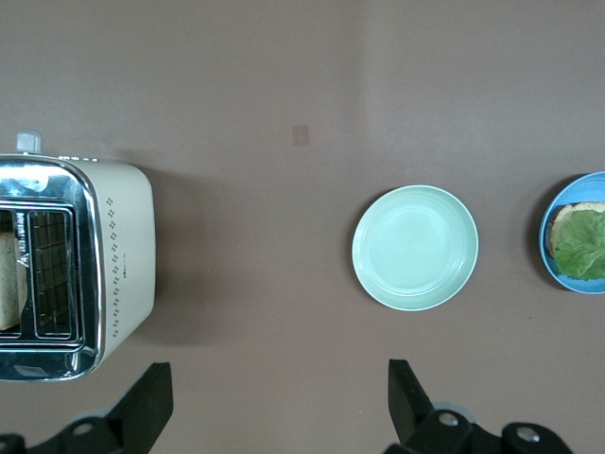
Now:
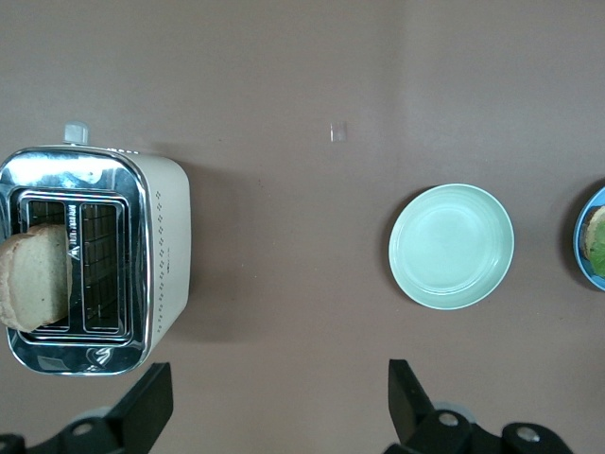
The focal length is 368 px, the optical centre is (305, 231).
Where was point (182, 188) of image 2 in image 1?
[144, 194]
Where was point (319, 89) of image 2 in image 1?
[280, 93]
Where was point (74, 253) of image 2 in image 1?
[23, 261]
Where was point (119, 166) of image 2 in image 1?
[65, 174]
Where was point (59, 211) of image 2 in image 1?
[7, 219]
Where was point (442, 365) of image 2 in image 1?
[412, 366]
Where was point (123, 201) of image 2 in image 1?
[71, 209]
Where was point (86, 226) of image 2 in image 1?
[37, 233]
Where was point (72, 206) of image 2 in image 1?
[20, 214]
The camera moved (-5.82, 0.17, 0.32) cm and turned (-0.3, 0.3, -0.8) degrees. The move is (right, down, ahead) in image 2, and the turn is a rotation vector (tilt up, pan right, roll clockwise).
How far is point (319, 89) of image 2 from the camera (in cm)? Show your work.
Match in image 1: (280, 93)
Lens distortion: small
With the camera's turn undone = (280, 93) rotated by (0.3, -0.3, 0.8) degrees = (280, 90)
Shift in x = 280 - 319 = -39 px
Pixels from centre = 280 - 305 = -25 px
Depth = (focal length * move right - pixels from centre * move ahead) / shift = (368 * (-5.82) - (-25) * 0.32) / (-39) = (-2141.76 - (-8)) / (-39) = -2133.76 / (-39) = 54.7 cm
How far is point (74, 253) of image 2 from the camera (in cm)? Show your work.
Match in image 1: (23, 261)
Lens distortion: small
With the camera's turn undone = (23, 261) rotated by (0.3, -0.3, 0.8) degrees = (20, 255)
Shift in x = 20 - 74 = -54 px
Pixels from centre = 20 - 305 = -285 px
Depth = (focal length * move right - pixels from centre * move ahead) / shift = (368 * (-5.82) - (-285) * 0.32) / (-54) = (-2141.76 - (-91.2)) / (-54) = -2050.56 / (-54) = 38.0 cm
